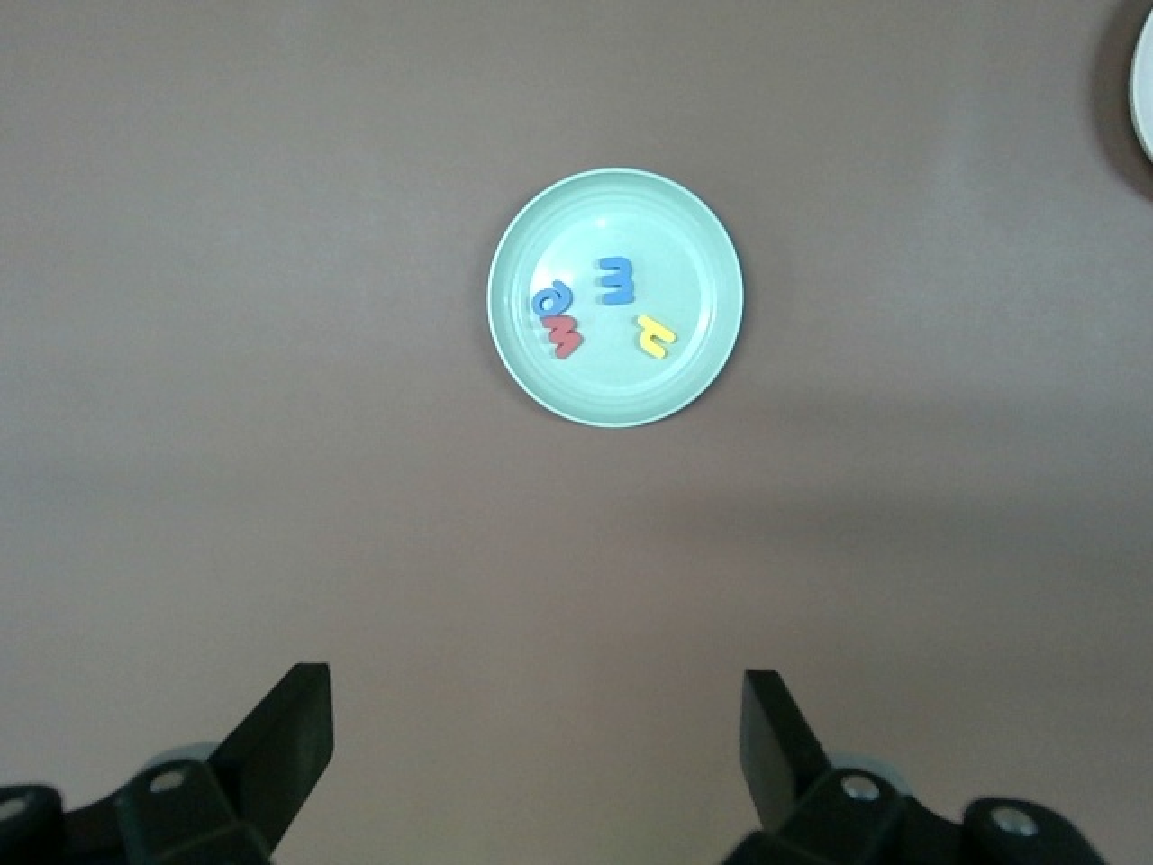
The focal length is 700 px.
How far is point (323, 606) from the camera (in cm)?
62.5
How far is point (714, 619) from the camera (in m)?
0.612
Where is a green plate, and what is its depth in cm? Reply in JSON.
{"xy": [685, 253], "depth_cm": 55.7}
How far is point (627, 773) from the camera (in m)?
0.640
